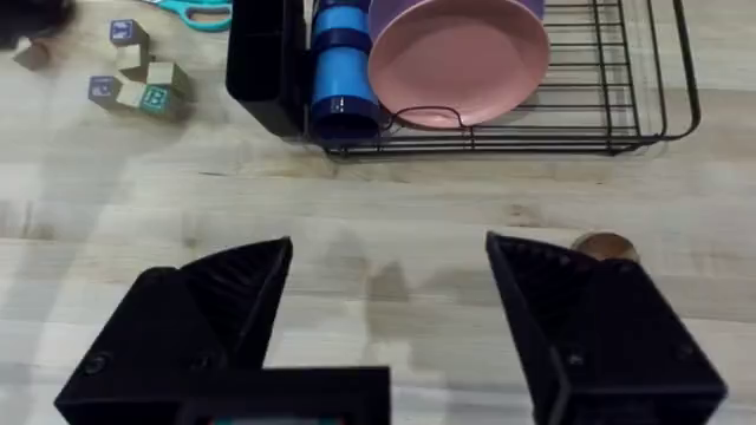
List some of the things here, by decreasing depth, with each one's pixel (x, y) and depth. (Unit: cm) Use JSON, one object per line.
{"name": "wooden letter block", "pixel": [32, 56], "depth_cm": 54.2}
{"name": "black wire dish rack", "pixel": [613, 64], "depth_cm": 53.7}
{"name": "wooden letter block", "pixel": [125, 32], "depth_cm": 53.0}
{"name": "wooden letter block", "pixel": [132, 61], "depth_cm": 52.1}
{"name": "wooden letter block", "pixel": [170, 76], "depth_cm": 51.6}
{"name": "wooden letter block", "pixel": [103, 90], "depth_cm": 51.3}
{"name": "wooden letter block", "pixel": [131, 93], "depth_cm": 51.2}
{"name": "wooden letter block", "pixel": [160, 102], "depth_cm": 50.8}
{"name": "round brown wooden object", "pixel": [599, 246], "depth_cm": 46.7}
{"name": "black plastic container", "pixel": [268, 66], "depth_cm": 45.2}
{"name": "pink plate", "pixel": [477, 59], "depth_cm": 43.6}
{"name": "blue cup", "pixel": [344, 103], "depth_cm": 43.0}

